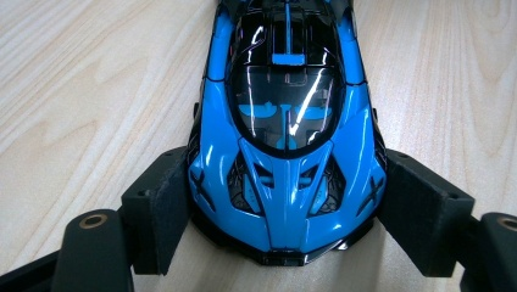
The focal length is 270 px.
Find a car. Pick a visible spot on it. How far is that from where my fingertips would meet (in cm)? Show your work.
Where the fingertips would meet: at (281, 163), depth ≈ 11.4 cm
Car: at (285, 151), depth ≈ 8.0 cm
Forward = object depth − fingertip depth = 8.0 − 11.4 = -3.4 cm
Right of the fingertips ≈ -0.1 cm
Down from the fingertips ≈ -0.6 cm
Straight-line distance = √(forward² + right² + down²) = √((-3.4)² + (-0.1)² + (-0.6)²) = 3.5 cm
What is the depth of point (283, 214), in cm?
7.5
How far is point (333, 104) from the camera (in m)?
0.087
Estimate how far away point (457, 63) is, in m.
0.135
